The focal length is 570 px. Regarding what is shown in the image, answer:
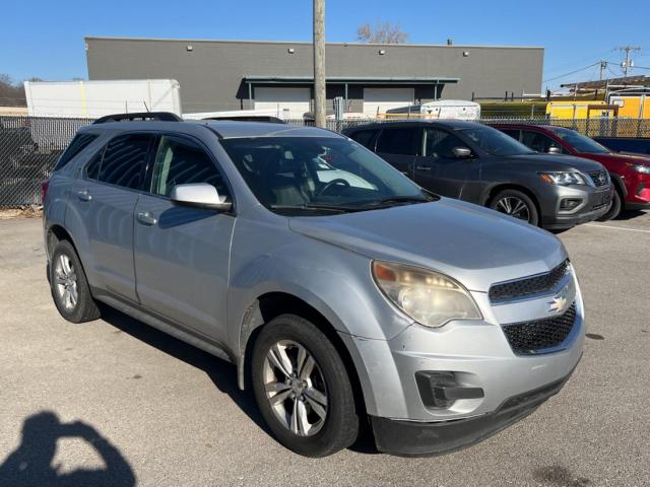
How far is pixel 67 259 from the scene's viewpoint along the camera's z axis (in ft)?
16.2

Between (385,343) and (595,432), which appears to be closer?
(385,343)

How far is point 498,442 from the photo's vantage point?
10.3 feet

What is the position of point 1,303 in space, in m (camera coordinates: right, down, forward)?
(-3.23, 0.60, 5.66)

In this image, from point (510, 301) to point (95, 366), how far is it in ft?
9.89

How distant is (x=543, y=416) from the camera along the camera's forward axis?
339cm

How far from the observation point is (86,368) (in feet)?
13.5

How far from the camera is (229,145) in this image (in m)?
3.70

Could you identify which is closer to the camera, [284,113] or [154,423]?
[154,423]

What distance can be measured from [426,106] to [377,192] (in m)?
24.7

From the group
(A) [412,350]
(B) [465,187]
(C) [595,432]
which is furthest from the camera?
(B) [465,187]

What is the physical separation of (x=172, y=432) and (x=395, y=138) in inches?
268

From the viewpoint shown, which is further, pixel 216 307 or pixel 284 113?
pixel 284 113

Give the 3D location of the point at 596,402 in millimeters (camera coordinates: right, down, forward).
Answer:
(1706, 998, 3564)

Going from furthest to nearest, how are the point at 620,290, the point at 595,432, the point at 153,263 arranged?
1. the point at 620,290
2. the point at 153,263
3. the point at 595,432

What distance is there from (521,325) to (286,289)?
1146mm

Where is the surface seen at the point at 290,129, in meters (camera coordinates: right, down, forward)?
(-0.26, -0.86, 4.27)

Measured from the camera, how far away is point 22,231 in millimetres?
9523

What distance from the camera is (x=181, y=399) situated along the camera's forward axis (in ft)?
12.0

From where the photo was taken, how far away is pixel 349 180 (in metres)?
3.95

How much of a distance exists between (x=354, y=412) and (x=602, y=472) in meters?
1.30

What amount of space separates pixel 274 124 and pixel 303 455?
258 cm

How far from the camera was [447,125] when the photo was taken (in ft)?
29.0
